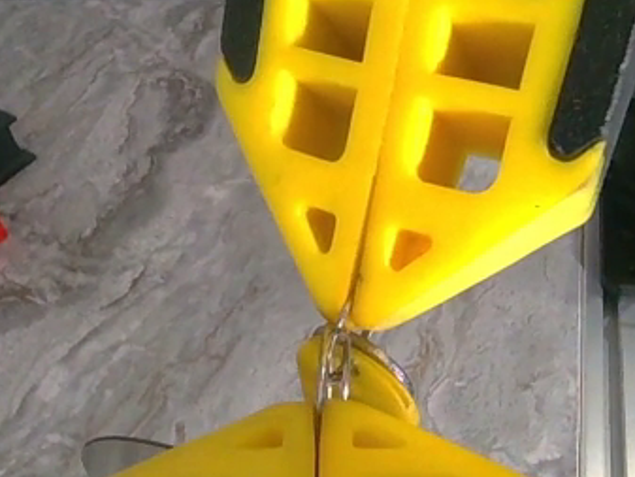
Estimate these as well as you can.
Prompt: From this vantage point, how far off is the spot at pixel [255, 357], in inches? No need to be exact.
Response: ~17 inches

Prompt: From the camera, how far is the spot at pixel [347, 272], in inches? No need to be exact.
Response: ~4 inches

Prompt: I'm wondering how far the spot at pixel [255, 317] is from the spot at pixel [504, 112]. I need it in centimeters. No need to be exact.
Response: ~37 centimeters

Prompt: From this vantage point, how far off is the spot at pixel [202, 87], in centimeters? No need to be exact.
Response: ~62 centimeters

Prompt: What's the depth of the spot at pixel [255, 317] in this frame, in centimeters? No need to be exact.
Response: ~45 centimeters

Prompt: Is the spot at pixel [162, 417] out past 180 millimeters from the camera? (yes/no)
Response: Yes

